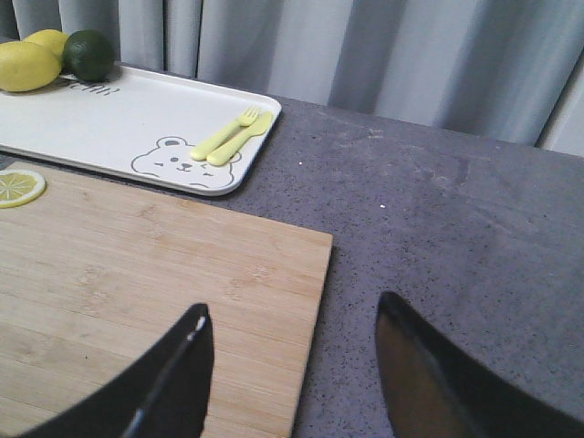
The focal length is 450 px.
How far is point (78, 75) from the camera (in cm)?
63.3
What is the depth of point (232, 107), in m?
0.65
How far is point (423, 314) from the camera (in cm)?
37.7
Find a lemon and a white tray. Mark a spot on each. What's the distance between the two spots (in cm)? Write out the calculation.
Lemon: pixel (29, 66), depth ≈ 57.5 cm
White tray: pixel (132, 127), depth ≈ 56.3 cm
Difference in the image plane ≈ 15.6 cm
Depth difference = 57.5 − 56.3 = 1.2 cm
Straight-line distance = √(difference in the image plane² + depth difference²) = √(15.6² + 1.2²) = 15.6 cm
